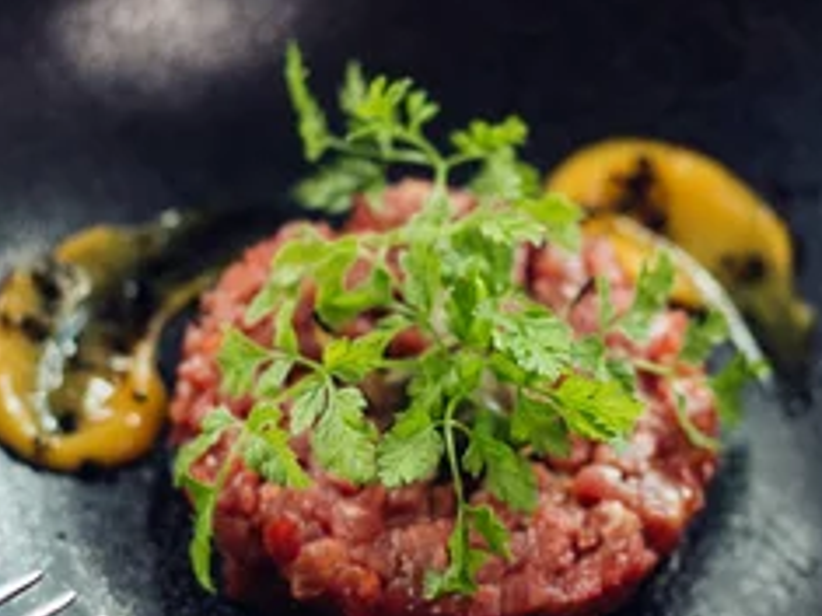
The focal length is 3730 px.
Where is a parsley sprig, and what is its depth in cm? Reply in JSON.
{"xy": [428, 334], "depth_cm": 57.9}
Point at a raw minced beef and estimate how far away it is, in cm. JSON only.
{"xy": [411, 526], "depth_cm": 57.1}
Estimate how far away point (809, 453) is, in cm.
62.2
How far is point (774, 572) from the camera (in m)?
0.605
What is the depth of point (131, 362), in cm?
61.8
